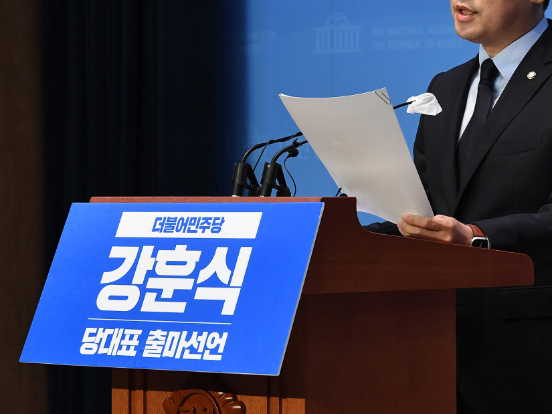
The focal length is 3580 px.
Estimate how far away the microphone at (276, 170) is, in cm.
542.2
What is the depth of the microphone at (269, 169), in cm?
544.3
